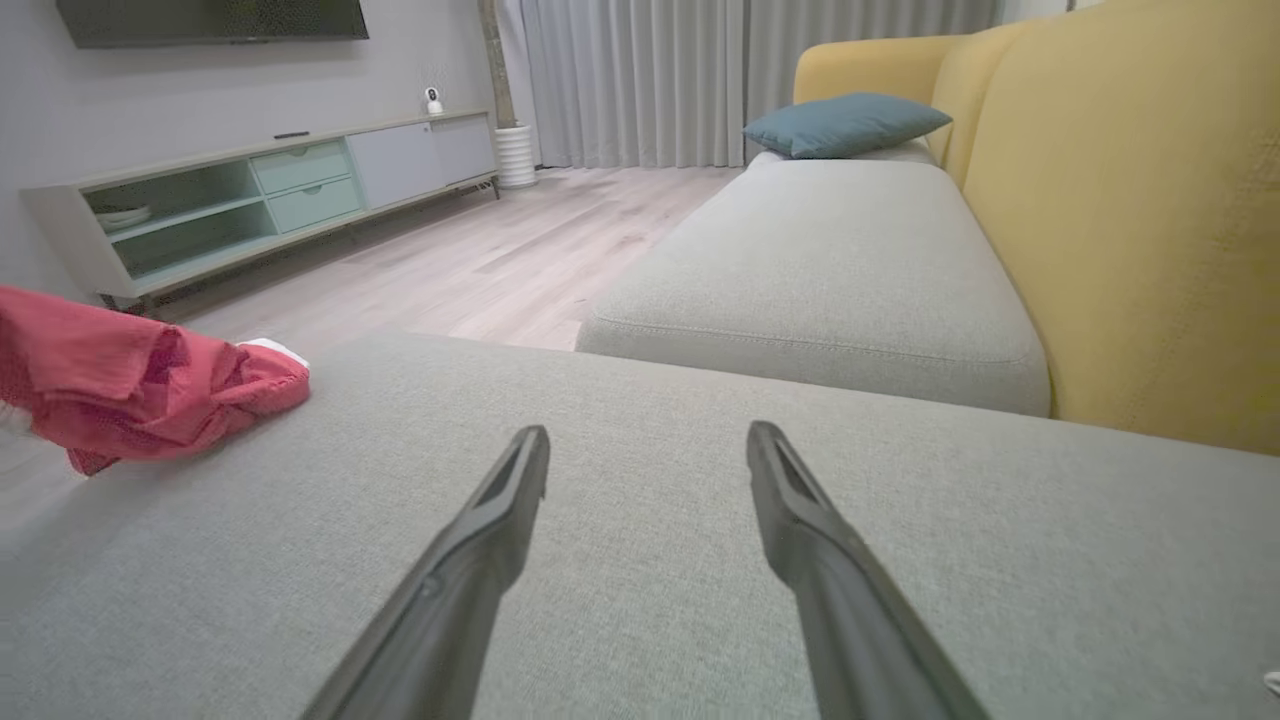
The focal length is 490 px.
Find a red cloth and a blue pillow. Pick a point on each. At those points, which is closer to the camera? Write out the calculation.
Red cloth: at (135, 391), depth ≈ 33.4 cm
Blue pillow: at (846, 126), depth ≈ 140.5 cm
Depths: 33.4 < 140.5
Closer: red cloth
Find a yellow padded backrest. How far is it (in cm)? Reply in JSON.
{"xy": [1122, 181], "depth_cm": 45.3}
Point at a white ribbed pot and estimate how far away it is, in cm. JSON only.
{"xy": [517, 176], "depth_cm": 328.8}
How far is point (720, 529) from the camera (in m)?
0.269
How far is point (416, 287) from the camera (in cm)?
180.4
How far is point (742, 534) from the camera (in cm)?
26.4
